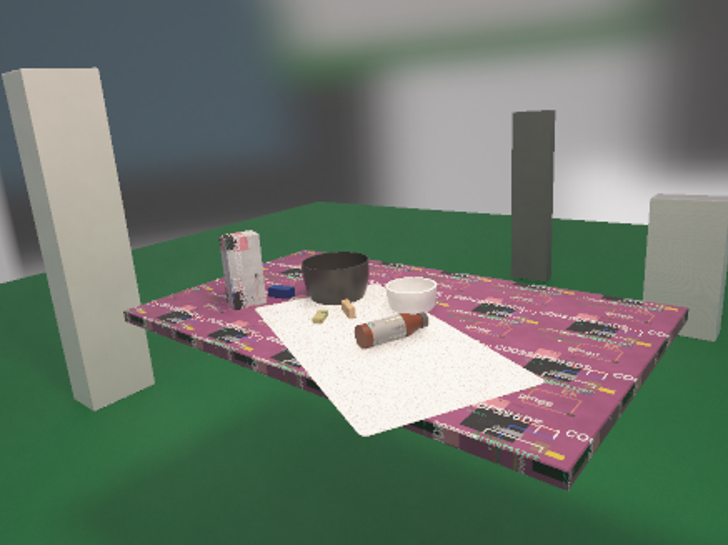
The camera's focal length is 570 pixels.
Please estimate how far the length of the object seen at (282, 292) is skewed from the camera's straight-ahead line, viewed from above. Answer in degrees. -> 61
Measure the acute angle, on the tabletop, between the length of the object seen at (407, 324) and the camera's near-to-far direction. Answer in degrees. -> 61
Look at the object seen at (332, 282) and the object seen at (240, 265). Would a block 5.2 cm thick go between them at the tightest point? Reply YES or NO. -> YES
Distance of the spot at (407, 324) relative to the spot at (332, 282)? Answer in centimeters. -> 25.3
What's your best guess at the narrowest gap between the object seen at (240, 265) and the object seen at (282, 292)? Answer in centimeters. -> 2.0
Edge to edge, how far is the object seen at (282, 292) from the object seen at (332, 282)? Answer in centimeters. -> 3.3
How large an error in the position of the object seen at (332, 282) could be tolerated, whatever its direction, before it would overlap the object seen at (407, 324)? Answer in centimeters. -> 19.6
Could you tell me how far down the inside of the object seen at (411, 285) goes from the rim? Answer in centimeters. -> 4.2
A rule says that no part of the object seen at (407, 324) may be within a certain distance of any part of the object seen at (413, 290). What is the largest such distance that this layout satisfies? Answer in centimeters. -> 7.1
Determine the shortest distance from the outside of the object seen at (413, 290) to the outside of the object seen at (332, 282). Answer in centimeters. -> 6.1
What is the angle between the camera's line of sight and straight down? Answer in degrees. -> 73
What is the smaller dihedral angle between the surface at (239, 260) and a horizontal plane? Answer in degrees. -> 90
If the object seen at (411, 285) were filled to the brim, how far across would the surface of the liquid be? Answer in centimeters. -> 10.2
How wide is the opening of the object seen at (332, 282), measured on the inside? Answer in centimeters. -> 15.5
